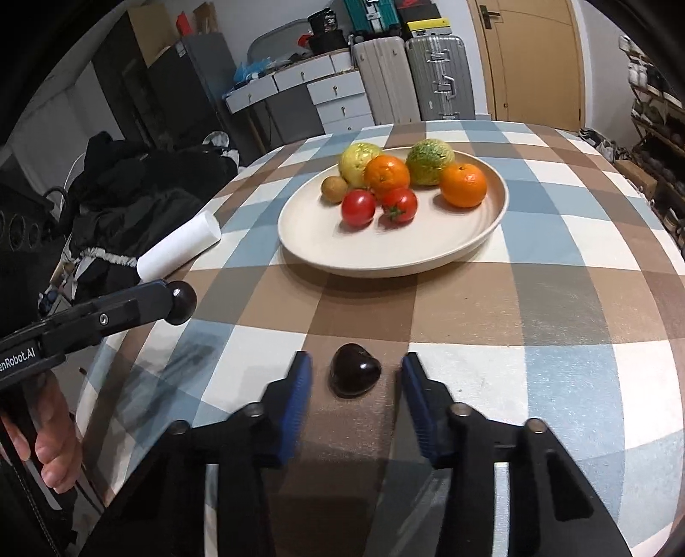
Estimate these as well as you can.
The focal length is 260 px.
- In this picture, how far from the camera is pixel 572,320, in centimetres? Digits only.
= 11.6
- Distance between pixel 558,341 and pixel 483,354 please
Measure in centimetres. Digits only.
= 4.7
- Is pixel 558,341 or is pixel 309,321 the farther one from the camera?
= pixel 309,321
- What's the range from the camera to pixel 545,386, in centimetres? Digits only.
= 10.1
- Say which is more distant from the camera: pixel 502,123 or pixel 483,354.
= pixel 502,123
- Depth to pixel 318,442, please. Measure in centimetres. Digits only.
= 11.7
